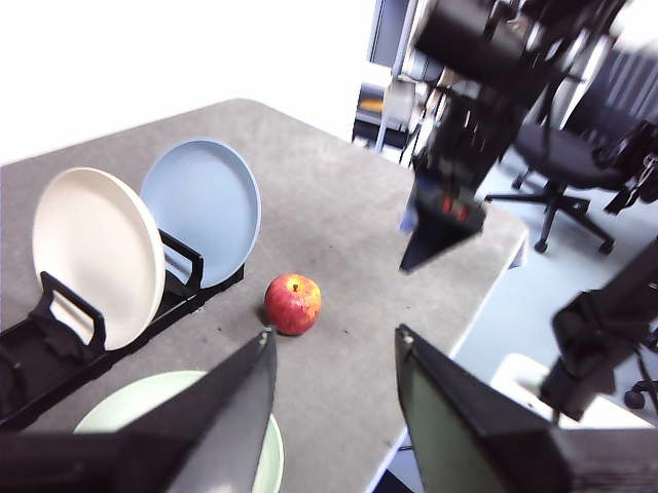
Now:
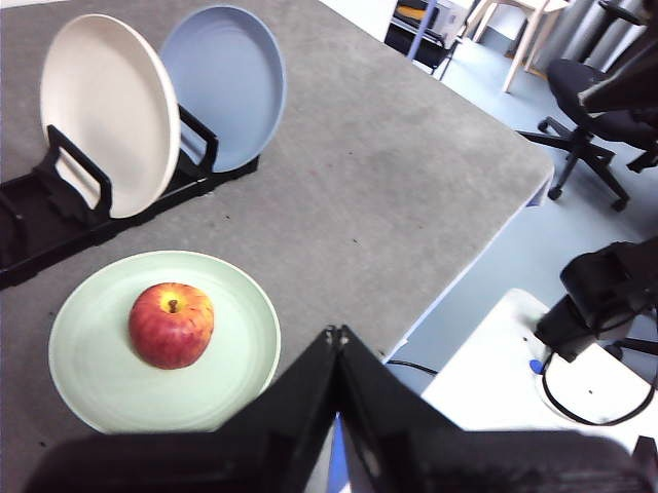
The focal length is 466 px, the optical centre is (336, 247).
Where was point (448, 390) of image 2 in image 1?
hidden
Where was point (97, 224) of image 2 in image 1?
[93, 359]
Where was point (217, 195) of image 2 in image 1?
[207, 309]
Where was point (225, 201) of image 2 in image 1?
[216, 314]
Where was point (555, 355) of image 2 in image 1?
[562, 416]
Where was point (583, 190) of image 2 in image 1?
[568, 239]
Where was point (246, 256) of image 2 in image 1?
hidden
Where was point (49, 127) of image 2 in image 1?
[42, 274]
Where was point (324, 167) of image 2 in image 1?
[307, 265]
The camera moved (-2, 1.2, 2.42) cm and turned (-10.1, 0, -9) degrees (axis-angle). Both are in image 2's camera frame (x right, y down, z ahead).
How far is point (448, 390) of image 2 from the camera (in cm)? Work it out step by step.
Match in image 1: hidden, so can't triangulate
Depth ~ 51.1 cm
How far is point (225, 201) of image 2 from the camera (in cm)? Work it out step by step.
Match in image 1: (216, 314)
Lens distortion: small
Corrected for the turn = (216, 314) rotated by (10.1, 0, 9) degrees = (214, 212)
Shift in x = 214 - 225 = -11 px
Pixels from centre = 214 - 336 = -122 px
Depth = (focal length * move right - pixels from centre * move ahead) / shift = (466 * (-2) - (-122) * 2.42) / (-11) = (-932 - (-295.24)) / (-11) = -636.76 / (-11) = 57.9 cm
